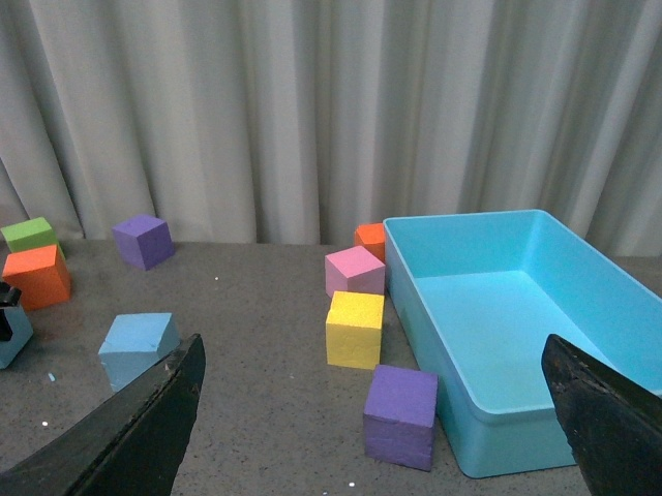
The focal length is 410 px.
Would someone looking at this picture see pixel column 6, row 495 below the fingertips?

Yes.

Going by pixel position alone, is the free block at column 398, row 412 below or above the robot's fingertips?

In the photo, the free block at column 398, row 412 is below the robot's fingertips.

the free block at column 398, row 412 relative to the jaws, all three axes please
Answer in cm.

Move 4.7 cm right, 21.6 cm down and 15.3 cm forward.

